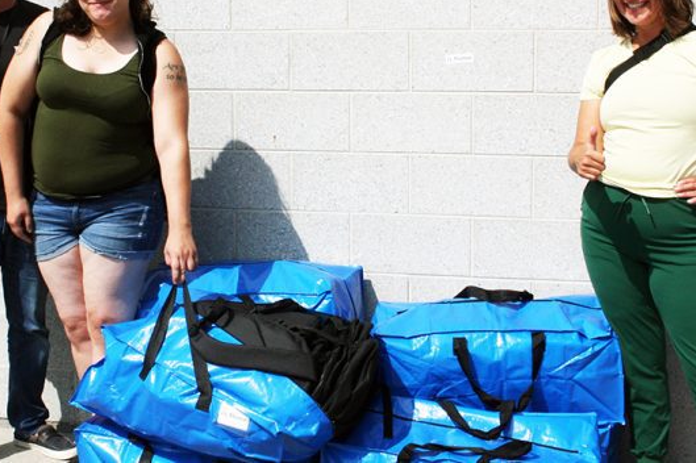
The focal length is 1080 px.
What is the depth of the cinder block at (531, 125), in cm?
364.5
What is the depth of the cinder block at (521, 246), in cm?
370.9
